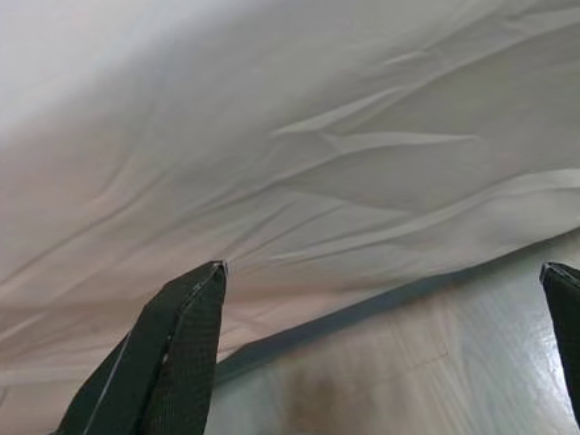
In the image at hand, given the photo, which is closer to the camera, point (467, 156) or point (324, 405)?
point (467, 156)

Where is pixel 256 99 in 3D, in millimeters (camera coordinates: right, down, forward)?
(-10, -35, 157)

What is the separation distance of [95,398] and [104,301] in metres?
0.150

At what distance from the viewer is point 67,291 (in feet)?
0.676

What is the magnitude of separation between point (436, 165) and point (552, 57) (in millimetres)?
58

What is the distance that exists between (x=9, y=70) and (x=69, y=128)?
0.020 metres

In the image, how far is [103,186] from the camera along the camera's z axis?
0.571 ft

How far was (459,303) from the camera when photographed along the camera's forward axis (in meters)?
0.530

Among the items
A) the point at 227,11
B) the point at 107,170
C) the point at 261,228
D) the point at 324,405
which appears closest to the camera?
the point at 227,11

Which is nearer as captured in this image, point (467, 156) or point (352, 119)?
point (352, 119)

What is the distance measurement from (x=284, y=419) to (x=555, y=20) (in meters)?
0.493

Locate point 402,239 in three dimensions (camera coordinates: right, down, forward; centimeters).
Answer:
(5.3, 1.0, 24.8)

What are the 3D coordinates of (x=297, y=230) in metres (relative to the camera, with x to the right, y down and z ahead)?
(0.003, 0.005, 0.214)

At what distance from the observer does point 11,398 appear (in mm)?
267

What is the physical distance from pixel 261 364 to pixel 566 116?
44.2 centimetres

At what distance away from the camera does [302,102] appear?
0.163 metres

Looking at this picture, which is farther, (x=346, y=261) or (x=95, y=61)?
(x=346, y=261)

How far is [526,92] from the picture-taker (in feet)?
0.623

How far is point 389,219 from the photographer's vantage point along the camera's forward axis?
9.04 inches

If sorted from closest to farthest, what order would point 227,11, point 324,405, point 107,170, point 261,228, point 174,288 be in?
point 174,288 < point 227,11 < point 107,170 < point 261,228 < point 324,405

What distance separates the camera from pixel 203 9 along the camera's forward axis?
0.451ft

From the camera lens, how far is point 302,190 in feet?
0.635

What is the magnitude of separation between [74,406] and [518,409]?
0.514 metres
